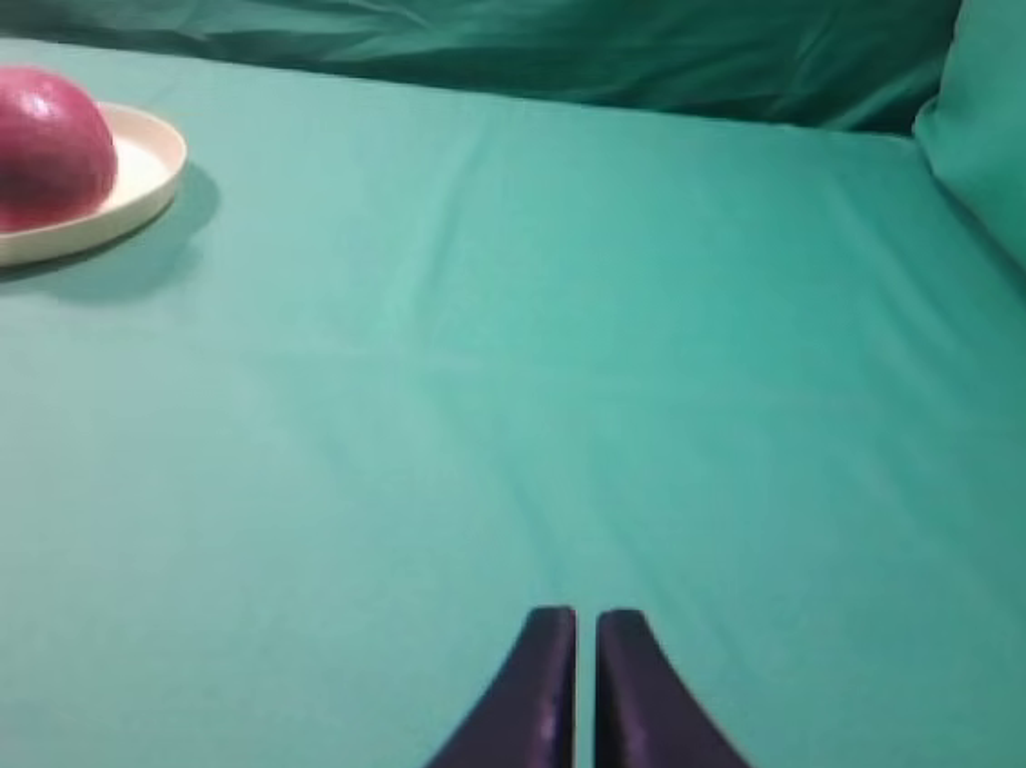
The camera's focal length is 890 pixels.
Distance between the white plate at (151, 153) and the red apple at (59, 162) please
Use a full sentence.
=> Measured in 3D, the distance from the white plate at (151, 153) to the red apple at (59, 162) is 0.109 m.
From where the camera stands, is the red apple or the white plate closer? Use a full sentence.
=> Between the red apple and the white plate, the lens is nearest to the red apple.
